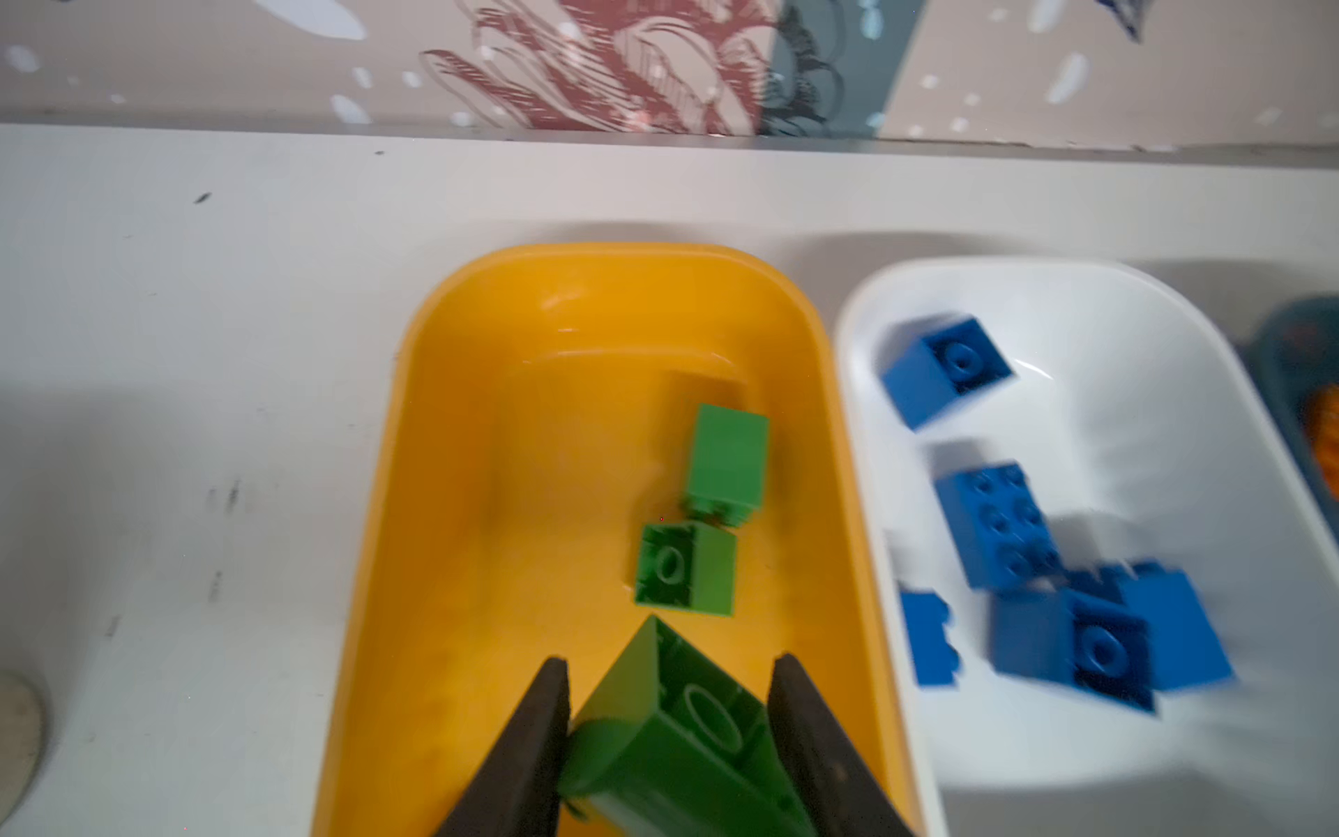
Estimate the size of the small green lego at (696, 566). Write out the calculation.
Physical span ≈ 4.0 cm
Edges: (638, 560), (733, 571)
Span in the image = √((733 − 638)² + (571 − 560)²) = 96 px
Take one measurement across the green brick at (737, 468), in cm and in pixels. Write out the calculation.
Physical span ≈ 3.1 cm
Edges: (691, 461), (764, 473)
Span in the image = √((764 − 691)² + (473 − 461)²) = 74 px
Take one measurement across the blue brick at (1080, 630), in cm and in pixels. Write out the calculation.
Physical span ≈ 3.2 cm
Edges: (1066, 685), (1090, 595)
Span in the image = √((1090 − 1066)² + (685 − 595)²) = 93 px
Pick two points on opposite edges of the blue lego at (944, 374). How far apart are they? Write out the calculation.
Physical span ≈ 3.1 cm
Edges: (923, 335), (959, 400)
Span in the image = √((959 − 923)² + (400 − 335)²) = 74 px
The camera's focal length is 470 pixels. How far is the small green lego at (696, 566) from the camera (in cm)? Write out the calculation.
Depth = focal length × physical span ÷ span in the image = 470 × 4.0 ÷ 96 = 19.6 cm
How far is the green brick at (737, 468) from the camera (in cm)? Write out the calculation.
Depth = focal length × physical span ÷ span in the image = 470 × 3.1 ÷ 74 = 19.7 cm
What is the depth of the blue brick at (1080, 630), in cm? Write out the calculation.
Depth = focal length × physical span ÷ span in the image = 470 × 3.2 ÷ 93 = 16.2 cm
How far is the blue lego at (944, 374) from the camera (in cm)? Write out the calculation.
Depth = focal length × physical span ÷ span in the image = 470 × 3.1 ÷ 74 = 19.7 cm
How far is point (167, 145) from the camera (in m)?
0.288
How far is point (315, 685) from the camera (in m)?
0.193
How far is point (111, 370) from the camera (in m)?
0.237
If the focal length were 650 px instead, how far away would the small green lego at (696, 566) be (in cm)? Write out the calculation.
Depth = focal length × physical span ÷ span in the image = 650 × 4.0 ÷ 96 = 27.1 cm
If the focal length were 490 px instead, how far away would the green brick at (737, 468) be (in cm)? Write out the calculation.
Depth = focal length × physical span ÷ span in the image = 490 × 3.1 ÷ 74 = 20.5 cm
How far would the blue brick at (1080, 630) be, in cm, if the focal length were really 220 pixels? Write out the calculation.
Depth = focal length × physical span ÷ span in the image = 220 × 3.2 ÷ 93 = 7.6 cm
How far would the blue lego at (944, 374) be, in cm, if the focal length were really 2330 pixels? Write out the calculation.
Depth = focal length × physical span ÷ span in the image = 2330 × 3.1 ÷ 74 = 97.6 cm
